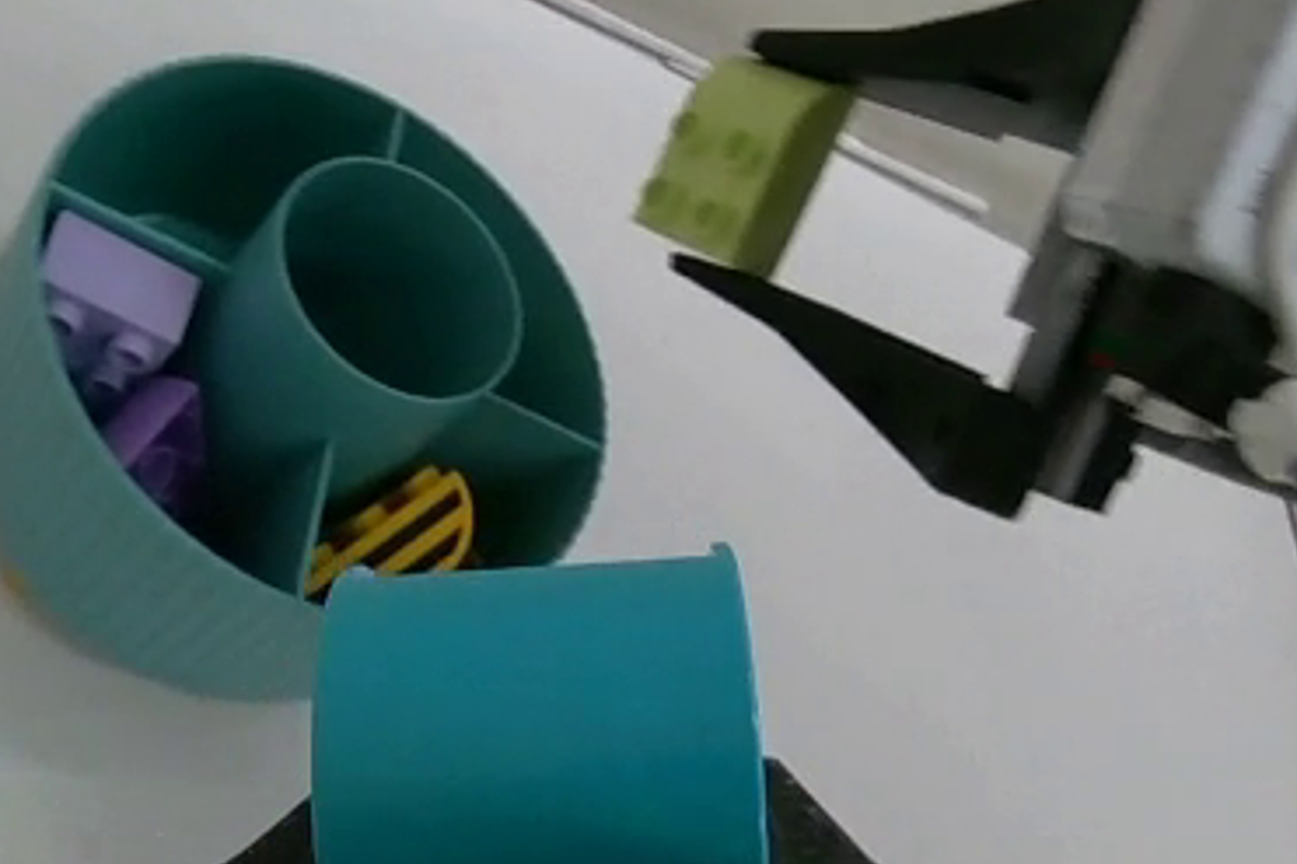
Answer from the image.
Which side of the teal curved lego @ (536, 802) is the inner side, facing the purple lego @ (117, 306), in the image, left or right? left
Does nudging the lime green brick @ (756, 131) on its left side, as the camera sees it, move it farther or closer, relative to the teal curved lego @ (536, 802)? farther
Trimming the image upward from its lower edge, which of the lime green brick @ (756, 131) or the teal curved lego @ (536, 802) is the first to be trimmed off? the teal curved lego
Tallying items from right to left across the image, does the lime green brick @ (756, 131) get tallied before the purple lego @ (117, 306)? yes
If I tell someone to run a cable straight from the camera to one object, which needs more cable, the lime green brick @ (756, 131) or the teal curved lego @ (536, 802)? the lime green brick
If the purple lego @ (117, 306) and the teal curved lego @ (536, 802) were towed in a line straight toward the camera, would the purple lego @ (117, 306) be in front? no
